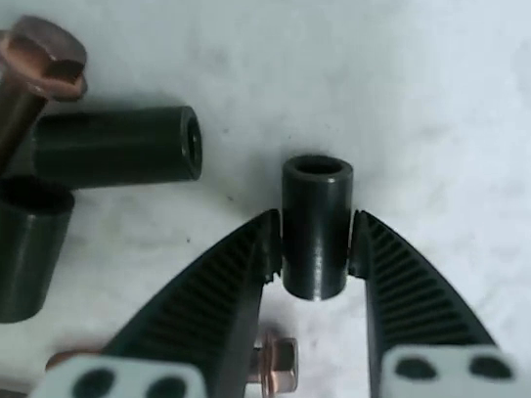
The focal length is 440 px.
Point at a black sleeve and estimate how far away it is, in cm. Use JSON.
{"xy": [318, 187], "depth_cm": 11.6}
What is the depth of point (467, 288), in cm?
15.0
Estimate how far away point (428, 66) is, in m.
0.126
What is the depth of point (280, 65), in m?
0.121
